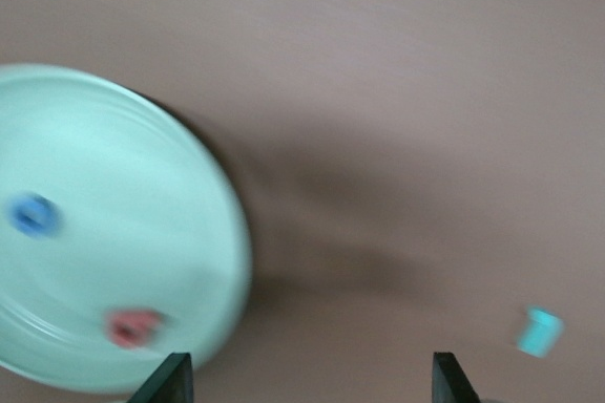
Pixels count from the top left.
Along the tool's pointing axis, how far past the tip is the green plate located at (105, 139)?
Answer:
Approximately 3.2 in.
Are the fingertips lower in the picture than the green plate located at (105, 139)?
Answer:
Yes.
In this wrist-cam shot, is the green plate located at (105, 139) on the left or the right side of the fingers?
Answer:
Should be left.
